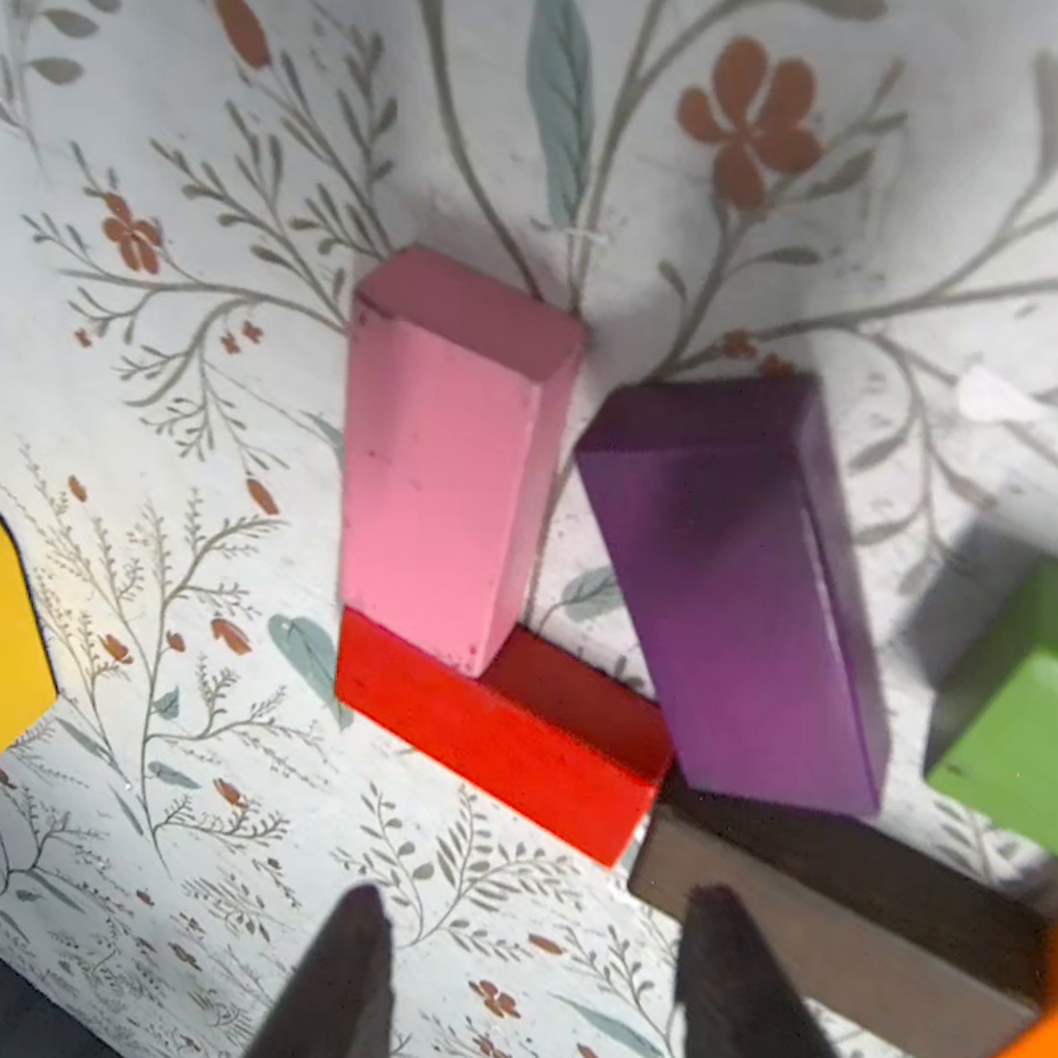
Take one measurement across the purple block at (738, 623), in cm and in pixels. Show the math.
Physical size ≈ 6.0 cm
Edge pixels: (691, 384), (774, 801)
Size in the image = √((774 − 691)² + (801 − 384)²) = 425 px
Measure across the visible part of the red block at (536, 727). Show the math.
Physical size ≈ 6.0 cm
Edge pixels: (347, 609), (653, 800)
Size in the image = √((653 − 347)² + (800 − 609)²) = 361 px
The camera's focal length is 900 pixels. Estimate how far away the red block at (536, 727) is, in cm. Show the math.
Distance = focal length × physical size ÷ size in the image = 900 × 6.0 ÷ 361 = 15.0 cm
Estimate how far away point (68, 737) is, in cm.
30.3
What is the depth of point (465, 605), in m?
0.139
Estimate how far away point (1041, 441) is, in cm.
10.1
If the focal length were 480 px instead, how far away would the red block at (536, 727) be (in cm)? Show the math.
Distance = focal length × physical size ÷ size in the image = 480 × 6.0 ÷ 361 = 8.0 cm
